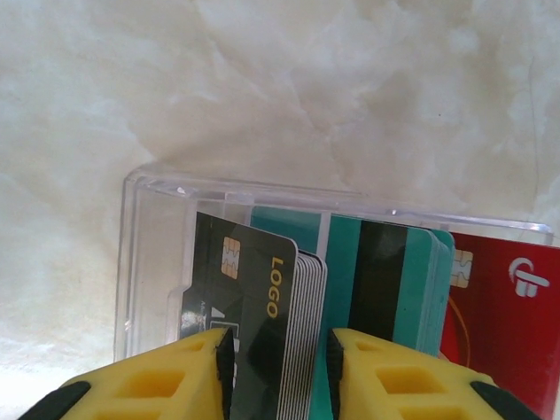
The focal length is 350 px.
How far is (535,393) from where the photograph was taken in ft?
0.309

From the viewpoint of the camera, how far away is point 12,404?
11.5 cm

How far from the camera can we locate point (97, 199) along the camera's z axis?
11.7 centimetres

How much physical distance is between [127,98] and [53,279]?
0.214 ft

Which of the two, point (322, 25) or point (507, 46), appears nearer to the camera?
point (322, 25)

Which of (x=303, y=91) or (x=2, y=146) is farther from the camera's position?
(x=303, y=91)

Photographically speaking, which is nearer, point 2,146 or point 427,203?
point 2,146

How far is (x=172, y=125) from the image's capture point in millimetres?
122

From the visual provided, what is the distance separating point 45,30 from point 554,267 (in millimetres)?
163

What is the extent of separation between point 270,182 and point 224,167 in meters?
0.019

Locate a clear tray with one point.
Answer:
(261,188)

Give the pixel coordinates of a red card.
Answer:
(509,307)

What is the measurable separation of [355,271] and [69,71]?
0.107 metres

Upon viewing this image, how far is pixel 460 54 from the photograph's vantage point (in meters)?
0.158

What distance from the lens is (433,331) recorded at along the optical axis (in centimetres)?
8.7

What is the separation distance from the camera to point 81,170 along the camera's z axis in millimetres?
114

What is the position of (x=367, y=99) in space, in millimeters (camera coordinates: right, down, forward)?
(36, -46, 145)

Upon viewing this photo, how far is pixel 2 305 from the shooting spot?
111 mm

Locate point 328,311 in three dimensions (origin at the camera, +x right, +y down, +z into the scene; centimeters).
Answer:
(1.2, 2.6, 8.9)
